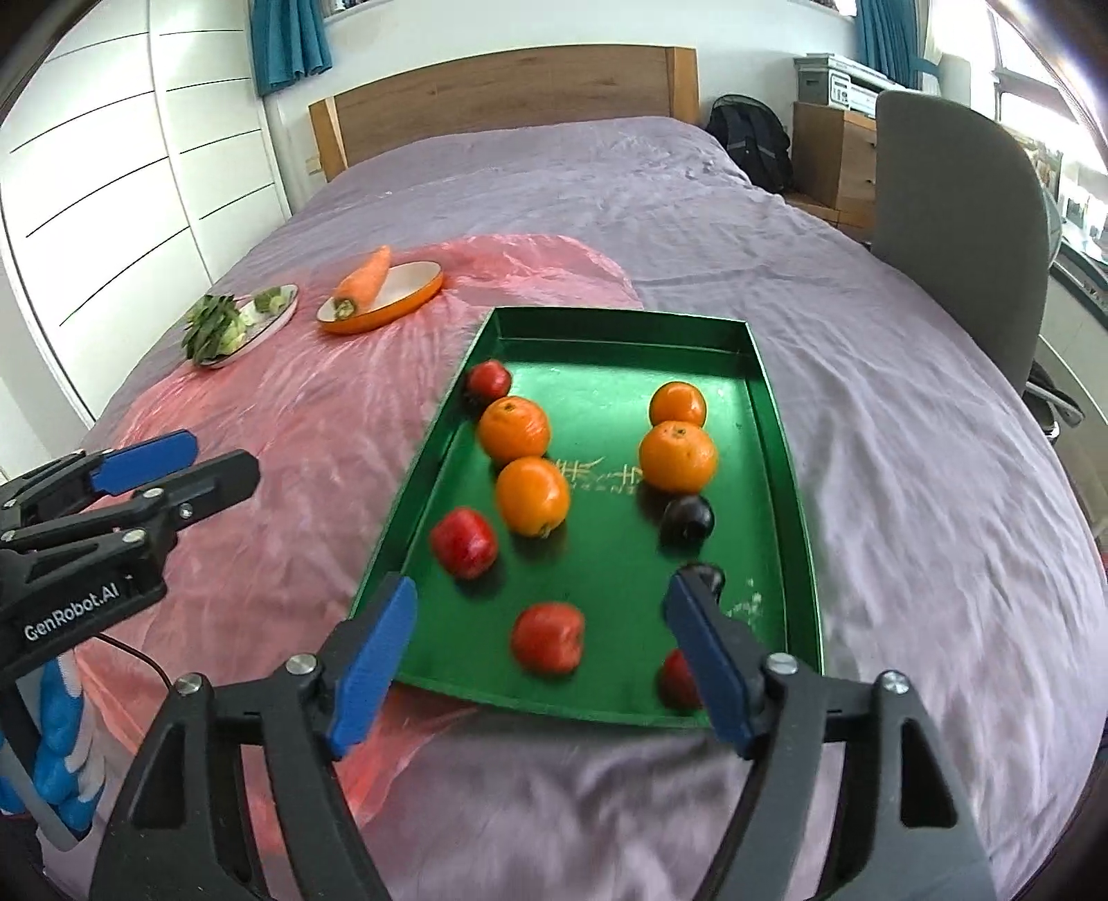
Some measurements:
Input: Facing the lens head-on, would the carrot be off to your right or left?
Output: Right
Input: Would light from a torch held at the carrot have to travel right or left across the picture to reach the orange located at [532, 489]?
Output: Right
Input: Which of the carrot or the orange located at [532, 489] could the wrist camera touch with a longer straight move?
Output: The carrot
